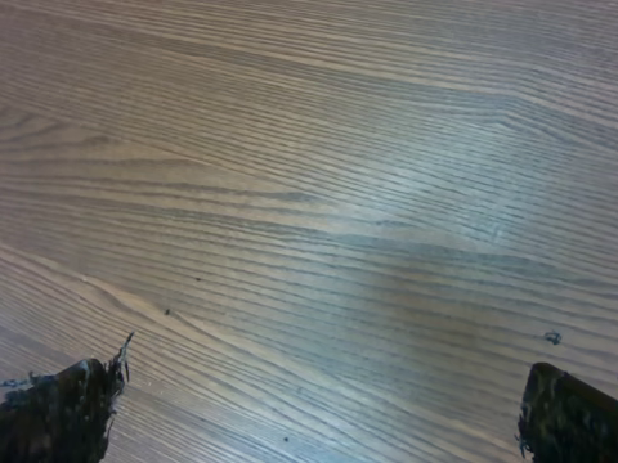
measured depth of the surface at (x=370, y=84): 30 cm
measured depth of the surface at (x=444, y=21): 29 cm
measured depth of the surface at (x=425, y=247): 29 cm
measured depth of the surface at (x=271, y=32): 32 cm
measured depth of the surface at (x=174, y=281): 34 cm
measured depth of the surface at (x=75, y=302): 37 cm
